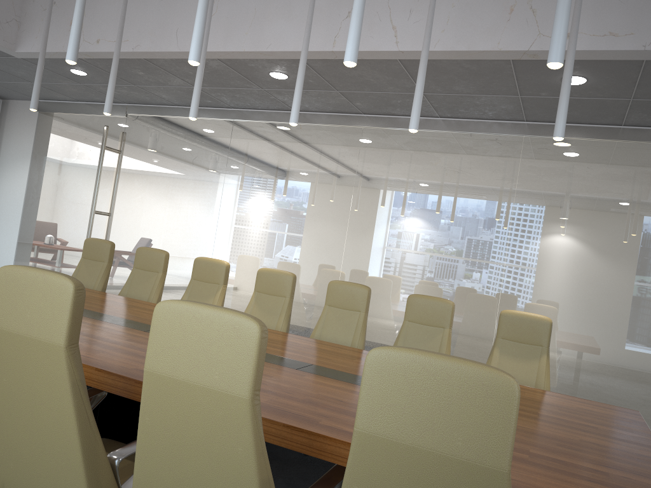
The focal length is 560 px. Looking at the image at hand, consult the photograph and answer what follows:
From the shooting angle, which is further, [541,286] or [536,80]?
[541,286]

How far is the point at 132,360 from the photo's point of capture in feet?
10.1

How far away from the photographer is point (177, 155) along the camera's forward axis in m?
8.48

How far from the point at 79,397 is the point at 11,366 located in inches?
13.3

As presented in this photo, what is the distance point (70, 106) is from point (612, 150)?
8165 millimetres

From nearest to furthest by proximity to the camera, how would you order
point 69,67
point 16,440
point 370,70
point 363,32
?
1. point 16,440
2. point 363,32
3. point 370,70
4. point 69,67

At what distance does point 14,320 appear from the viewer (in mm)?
2203

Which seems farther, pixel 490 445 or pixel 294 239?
pixel 294 239

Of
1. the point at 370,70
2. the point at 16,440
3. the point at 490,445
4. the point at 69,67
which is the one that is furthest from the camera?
the point at 69,67

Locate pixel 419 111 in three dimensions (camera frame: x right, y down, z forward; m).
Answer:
(0.69, -0.97, 4.14)

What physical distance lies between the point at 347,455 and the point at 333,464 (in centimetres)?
236

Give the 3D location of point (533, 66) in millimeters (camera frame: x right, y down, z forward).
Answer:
(1783, -1527, 4844)

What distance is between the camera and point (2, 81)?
8.70m

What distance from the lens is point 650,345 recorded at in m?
5.89

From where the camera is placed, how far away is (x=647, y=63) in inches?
175

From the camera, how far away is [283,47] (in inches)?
212

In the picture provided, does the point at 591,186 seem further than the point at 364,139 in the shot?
No

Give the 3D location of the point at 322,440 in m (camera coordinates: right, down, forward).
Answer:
(-0.01, 0.81, 2.33)

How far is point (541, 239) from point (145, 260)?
448 cm

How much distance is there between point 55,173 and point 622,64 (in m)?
8.49

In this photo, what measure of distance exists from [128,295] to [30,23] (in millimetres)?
3560

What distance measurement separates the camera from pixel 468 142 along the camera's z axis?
680cm

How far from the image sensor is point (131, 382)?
2.73m
